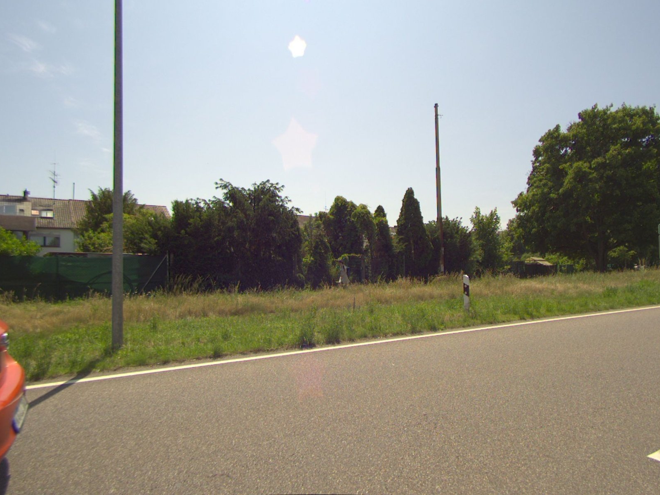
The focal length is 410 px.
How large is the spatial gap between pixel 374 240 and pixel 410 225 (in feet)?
8.42

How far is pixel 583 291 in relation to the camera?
15.4m

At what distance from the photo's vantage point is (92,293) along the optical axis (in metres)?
2.53

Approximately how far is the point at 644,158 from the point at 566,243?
11519 mm

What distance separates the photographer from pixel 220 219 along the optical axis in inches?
680

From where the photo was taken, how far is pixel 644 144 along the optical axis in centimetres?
3478

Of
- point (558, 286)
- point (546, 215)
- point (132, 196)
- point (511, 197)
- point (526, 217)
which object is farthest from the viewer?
point (511, 197)

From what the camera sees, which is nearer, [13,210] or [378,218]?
[378,218]

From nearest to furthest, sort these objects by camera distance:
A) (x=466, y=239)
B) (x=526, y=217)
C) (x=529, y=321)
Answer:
(x=529, y=321) < (x=466, y=239) < (x=526, y=217)

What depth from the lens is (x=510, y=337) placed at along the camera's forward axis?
24.0 feet

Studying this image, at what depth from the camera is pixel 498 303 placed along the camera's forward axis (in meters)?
11.4

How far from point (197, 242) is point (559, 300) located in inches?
526

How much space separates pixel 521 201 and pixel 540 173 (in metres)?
4.51

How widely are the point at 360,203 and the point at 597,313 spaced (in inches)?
510

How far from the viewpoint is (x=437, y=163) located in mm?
24516

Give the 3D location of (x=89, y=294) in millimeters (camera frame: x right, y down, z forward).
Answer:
(-1459, 276, 2419)

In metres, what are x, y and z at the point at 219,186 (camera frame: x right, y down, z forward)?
(-4.83, -2.54, 17.60)

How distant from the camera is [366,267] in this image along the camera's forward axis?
22.5 meters

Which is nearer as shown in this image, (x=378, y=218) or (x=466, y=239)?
(x=378, y=218)

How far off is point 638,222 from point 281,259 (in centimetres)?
3922

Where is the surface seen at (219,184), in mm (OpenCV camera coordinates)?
(-4820, -2645, 17488)

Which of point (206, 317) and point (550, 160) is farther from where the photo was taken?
point (550, 160)

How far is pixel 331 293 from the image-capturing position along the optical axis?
12418 mm
